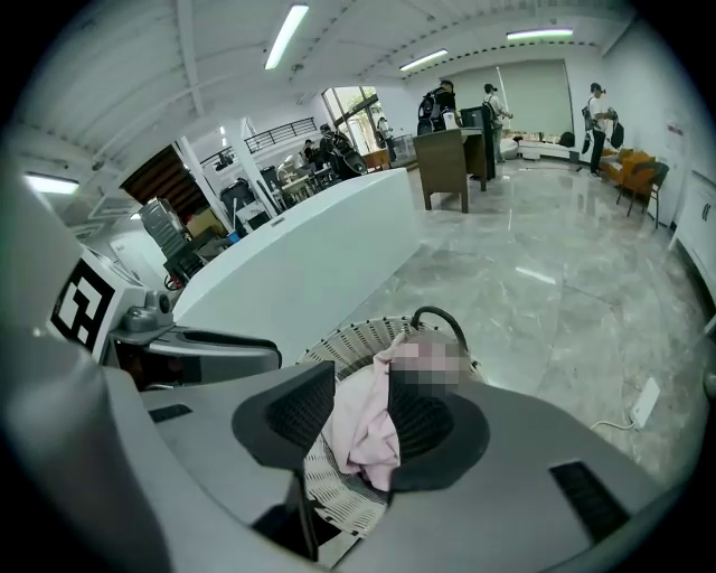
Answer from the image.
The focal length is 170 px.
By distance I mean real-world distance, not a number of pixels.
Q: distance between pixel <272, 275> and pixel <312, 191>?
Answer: 353.5 cm.
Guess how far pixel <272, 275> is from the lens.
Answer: 63.1 cm.
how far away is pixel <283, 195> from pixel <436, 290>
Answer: 363.8 cm.
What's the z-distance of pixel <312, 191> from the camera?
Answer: 348.6 cm.
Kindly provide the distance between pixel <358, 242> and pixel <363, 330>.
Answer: 50.2 cm.
